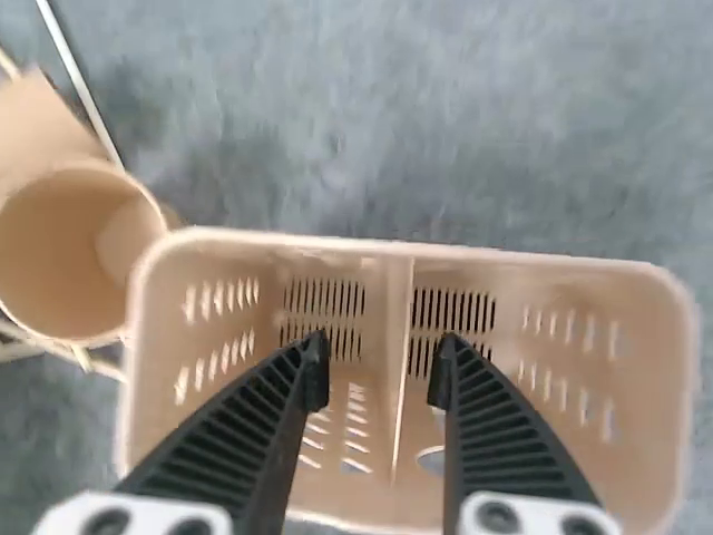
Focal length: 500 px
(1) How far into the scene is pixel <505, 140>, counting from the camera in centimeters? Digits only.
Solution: 29.1
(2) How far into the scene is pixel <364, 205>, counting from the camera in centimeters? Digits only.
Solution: 29.3
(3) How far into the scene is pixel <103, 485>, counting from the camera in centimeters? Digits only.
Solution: 29.3
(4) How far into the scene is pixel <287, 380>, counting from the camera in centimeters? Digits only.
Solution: 11.7
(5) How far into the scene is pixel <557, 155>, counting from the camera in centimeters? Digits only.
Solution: 29.0
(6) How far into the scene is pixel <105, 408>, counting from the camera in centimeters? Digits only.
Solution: 29.3
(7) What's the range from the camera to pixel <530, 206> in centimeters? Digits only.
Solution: 29.1
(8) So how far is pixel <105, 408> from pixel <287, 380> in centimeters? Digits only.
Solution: 22.5
